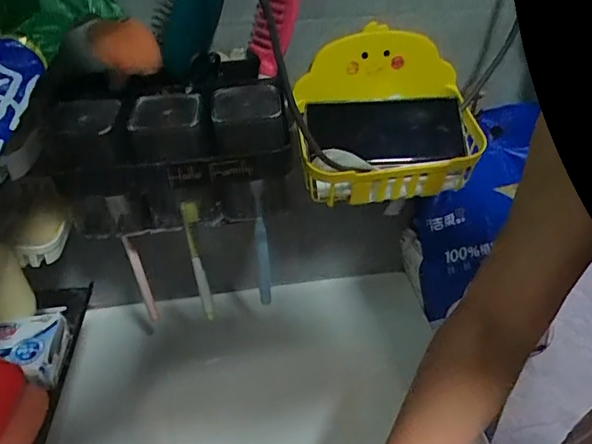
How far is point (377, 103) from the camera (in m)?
0.43
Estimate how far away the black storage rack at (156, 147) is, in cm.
46.3
